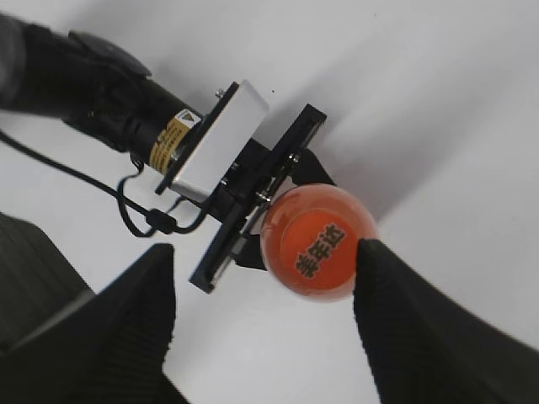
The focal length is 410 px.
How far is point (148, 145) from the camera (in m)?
0.299
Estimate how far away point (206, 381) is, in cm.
39.3
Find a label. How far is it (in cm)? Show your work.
Position in the image: (186, 119)
Endpoints: (153, 168), (191, 111)
Size in the image = sqrt((191 - 153)^2 + (168 - 111)^2) = 69 px
Real size: about 5.0 cm
Depth = focal length * real size / size in the image = 410 * 5.0 / 69 = 29.7 cm
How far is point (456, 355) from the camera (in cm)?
6.7
